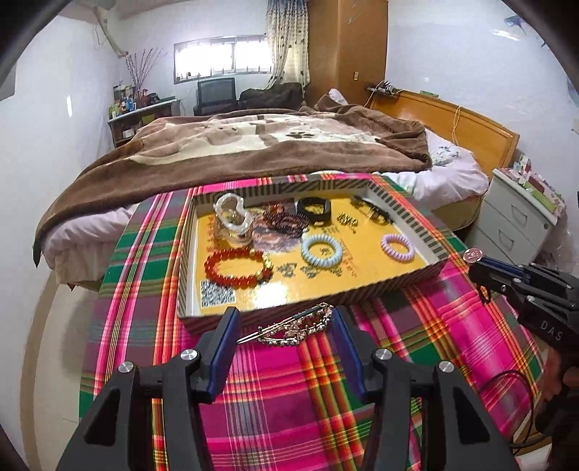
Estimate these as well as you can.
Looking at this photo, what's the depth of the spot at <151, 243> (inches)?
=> Around 11.7 in.
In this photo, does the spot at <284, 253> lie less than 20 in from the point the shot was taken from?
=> yes
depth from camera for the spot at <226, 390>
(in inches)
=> That's 6.3 in.
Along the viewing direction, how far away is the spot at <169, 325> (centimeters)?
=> 20.2 cm or so.
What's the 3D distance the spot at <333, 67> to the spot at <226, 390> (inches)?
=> approx 92.8 in
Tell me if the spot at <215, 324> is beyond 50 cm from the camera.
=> no
